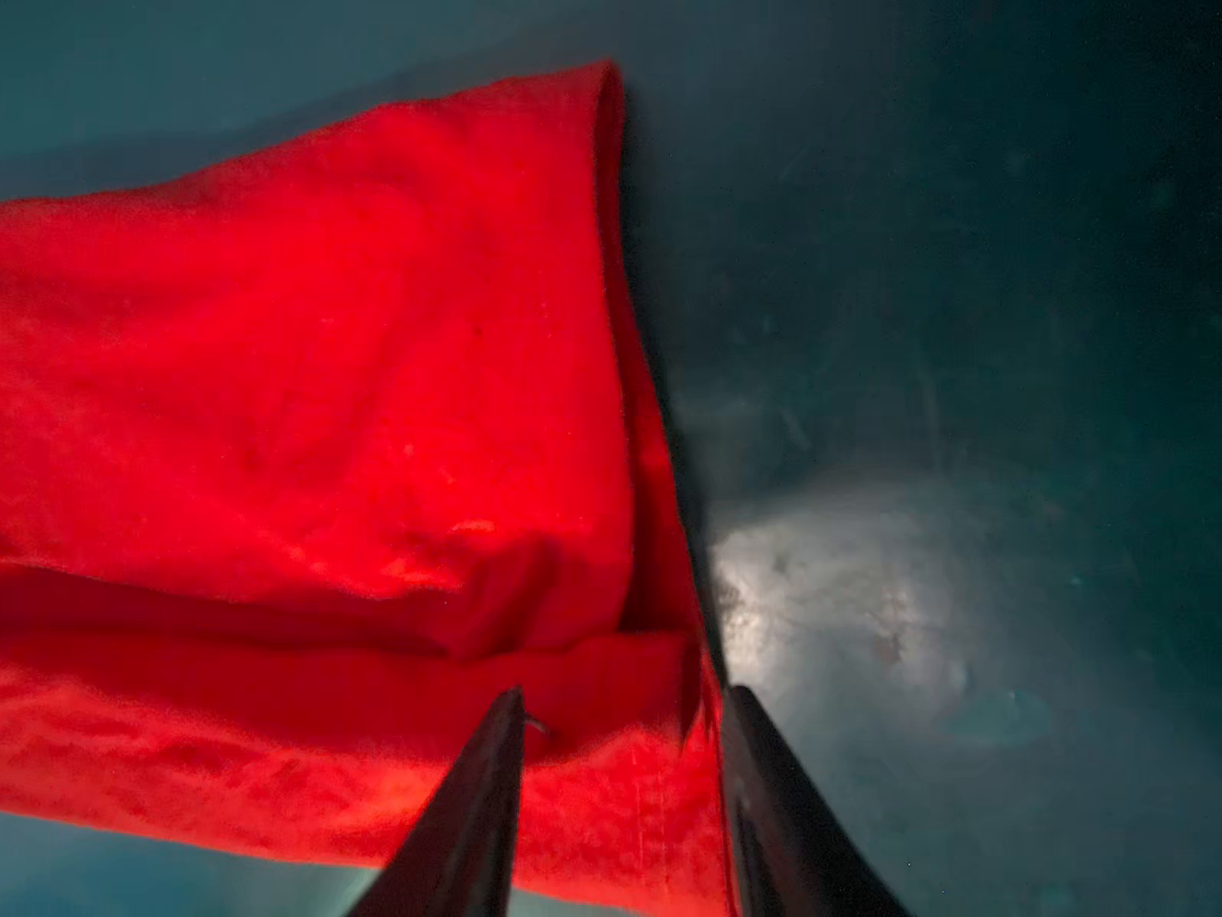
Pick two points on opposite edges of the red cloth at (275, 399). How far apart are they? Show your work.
Actual size: about 19.8 cm
Endpoints: (259, 152), (305, 859)
Apparent size = sqrt((305 - 259)^2 + (859 - 152)^2) = 708 px
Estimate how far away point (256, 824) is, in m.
0.17
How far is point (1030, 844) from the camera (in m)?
0.12
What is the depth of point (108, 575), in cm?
15.2
